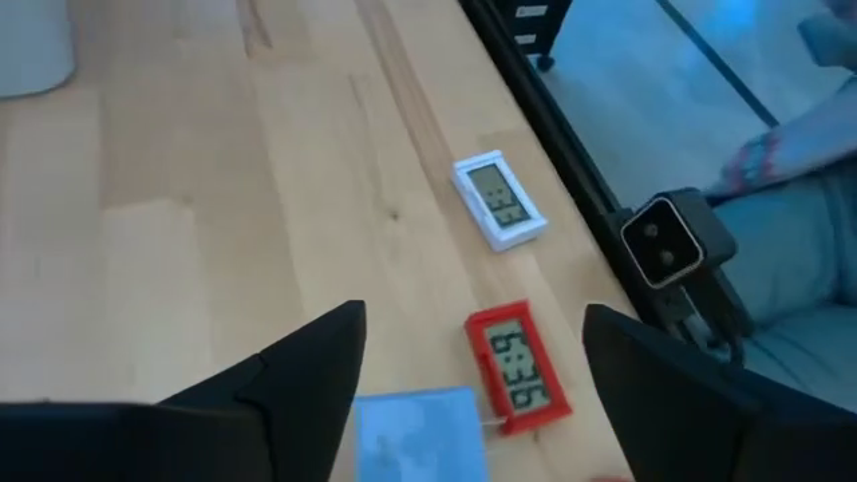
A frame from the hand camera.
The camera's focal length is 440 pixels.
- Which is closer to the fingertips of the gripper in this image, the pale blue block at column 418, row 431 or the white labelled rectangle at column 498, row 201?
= pale blue block
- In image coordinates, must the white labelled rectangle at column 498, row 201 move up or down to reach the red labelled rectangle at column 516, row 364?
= down
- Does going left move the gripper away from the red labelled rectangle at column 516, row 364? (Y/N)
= Y
